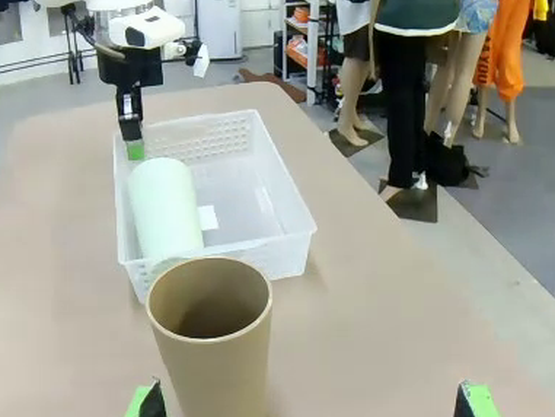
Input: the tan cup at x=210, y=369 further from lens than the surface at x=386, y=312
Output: No.
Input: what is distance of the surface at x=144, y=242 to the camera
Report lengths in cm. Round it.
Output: 56 centimetres.
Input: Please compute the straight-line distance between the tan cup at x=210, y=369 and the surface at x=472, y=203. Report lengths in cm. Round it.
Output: 223 centimetres.
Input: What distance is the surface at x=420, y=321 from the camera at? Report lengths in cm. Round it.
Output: 55 centimetres.
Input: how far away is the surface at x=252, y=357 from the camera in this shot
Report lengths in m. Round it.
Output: 0.35 metres.
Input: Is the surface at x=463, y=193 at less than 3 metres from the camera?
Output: Yes.
